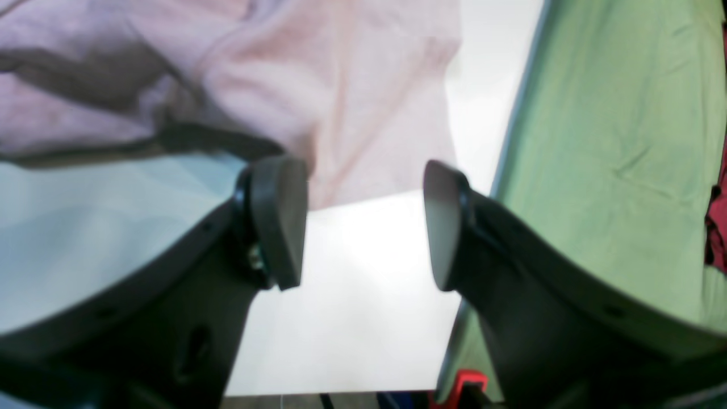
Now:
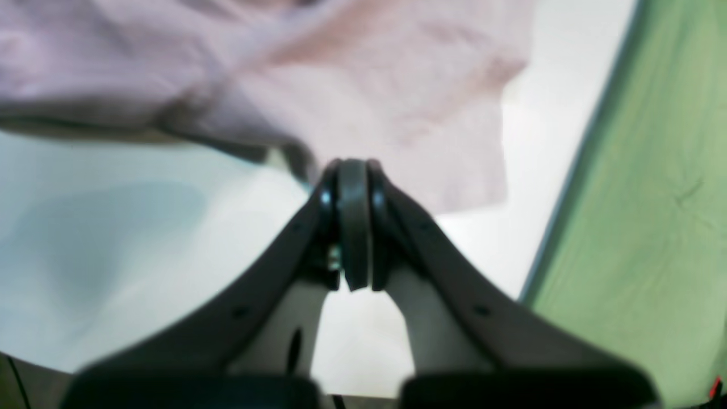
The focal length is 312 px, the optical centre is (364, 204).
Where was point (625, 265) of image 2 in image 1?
[572, 239]
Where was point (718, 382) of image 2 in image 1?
hidden
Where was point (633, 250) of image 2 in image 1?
[578, 223]
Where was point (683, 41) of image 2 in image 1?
[603, 18]
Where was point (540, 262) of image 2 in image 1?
hidden
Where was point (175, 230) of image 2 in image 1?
[91, 244]
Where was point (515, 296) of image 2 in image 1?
hidden
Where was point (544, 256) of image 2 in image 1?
hidden
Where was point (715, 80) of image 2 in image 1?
[642, 53]
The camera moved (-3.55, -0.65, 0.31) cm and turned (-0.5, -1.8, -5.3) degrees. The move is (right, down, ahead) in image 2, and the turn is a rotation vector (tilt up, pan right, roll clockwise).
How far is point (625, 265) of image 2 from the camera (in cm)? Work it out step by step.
Match in image 1: (572, 239)
Lens distortion: small
Without the rotation = (572, 239) rotated by (0.5, 1.8, 5.3) degrees = (582, 257)
Disparity in x = 582 - 625 = -43 px
Pixels from centre = 582 - 364 = 218 px
Depth = (focal length × move right - pixels from centre × move ahead) / disparity = (312 × (-3.55) - 218 × 0.31) / (-43) = (-1107.6 - 67.58) / (-43) = -1175.18 / (-43) = 27.3 cm
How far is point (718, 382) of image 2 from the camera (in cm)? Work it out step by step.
Match in image 1: hidden, so can't triangulate
Depth ≈ 38.8 cm
